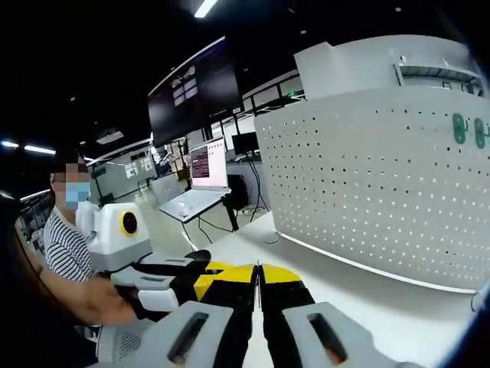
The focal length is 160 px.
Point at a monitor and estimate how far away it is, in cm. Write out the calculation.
Pixel: (246, 142)
Edges: (243, 133), (247, 152)
Apparent span = √((247 − 243)² + (152 − 133)²) = 19 px
Real span ≈ 34.2 cm
Distance from the camera = focal length × real span ÷ apparent span = 160 × 34.2 ÷ 19 = 288.0 cm
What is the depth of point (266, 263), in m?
0.405
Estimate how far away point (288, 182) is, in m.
0.408
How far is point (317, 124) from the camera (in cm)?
28.2
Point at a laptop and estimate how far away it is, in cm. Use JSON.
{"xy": [208, 161], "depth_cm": 75.9}
